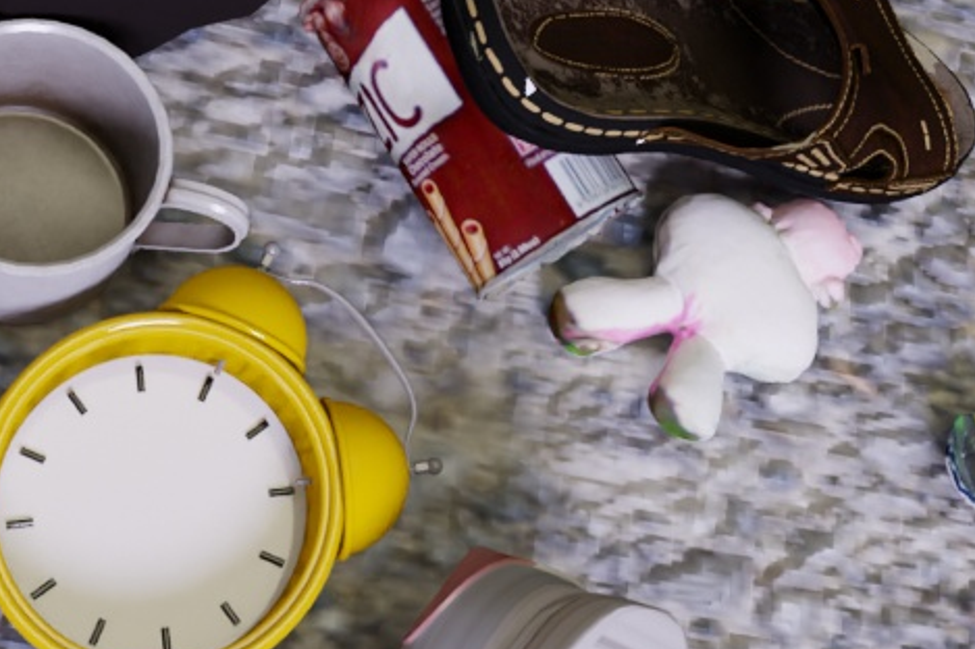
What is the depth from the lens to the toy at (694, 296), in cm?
69.2
